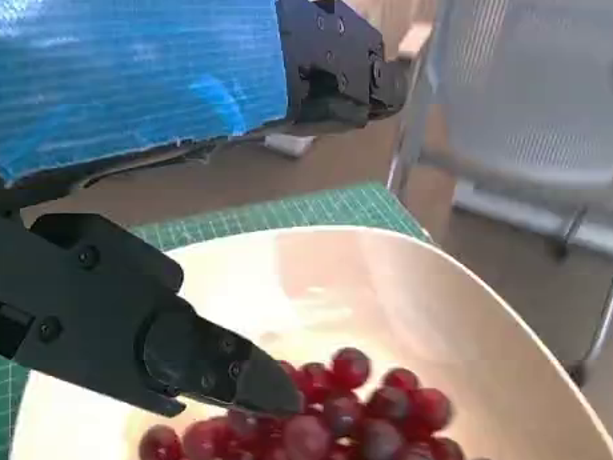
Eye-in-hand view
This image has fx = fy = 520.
Q: Work out how far the point at (457, 51) is from the camera's viewpoint.
A: About 96.3cm
Q: Work out how far the point at (523, 114) is from the camera's viewpoint.
A: About 101.8cm
Q: Work out how far the point at (593, 127) is from the camera's viewpoint.
A: About 98.9cm
